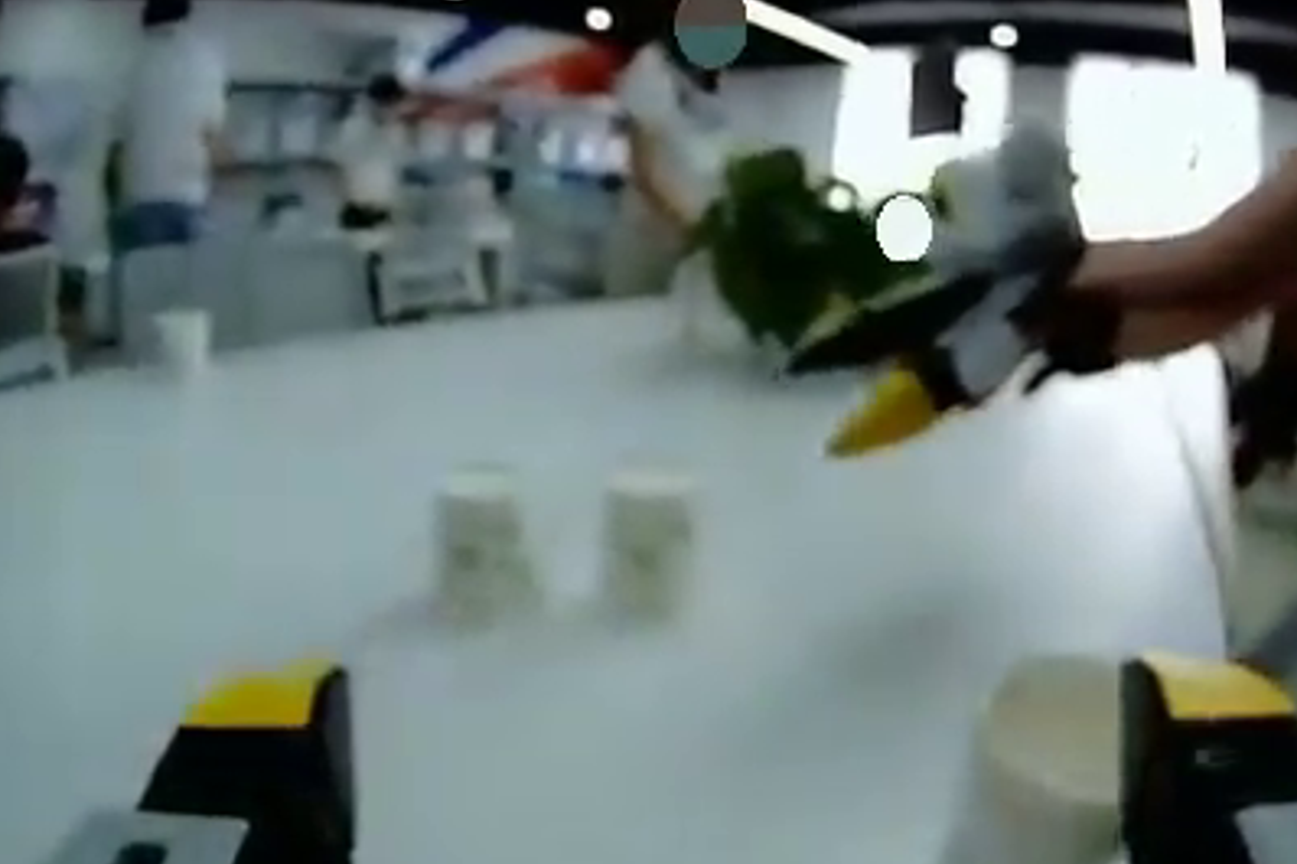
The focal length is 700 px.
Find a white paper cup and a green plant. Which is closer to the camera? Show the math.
White paper cup: at (1034, 829), depth ≈ 15.0 cm
Green plant: at (790, 246), depth ≈ 83.6 cm
Depths: 15.0 < 83.6
Answer: white paper cup
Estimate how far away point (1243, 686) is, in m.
0.078
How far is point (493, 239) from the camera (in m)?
2.934
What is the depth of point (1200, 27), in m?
3.352
